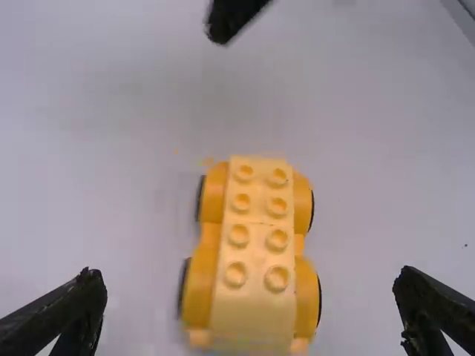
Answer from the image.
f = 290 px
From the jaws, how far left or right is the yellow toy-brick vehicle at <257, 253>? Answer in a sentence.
The arm's lateral step to align the jaws with the yellow toy-brick vehicle at <257, 253> is 5mm right.
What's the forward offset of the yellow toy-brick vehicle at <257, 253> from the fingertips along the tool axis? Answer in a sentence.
Measured along the approach axis, the fingertips are short of the yellow toy-brick vehicle at <257, 253> by 21mm.
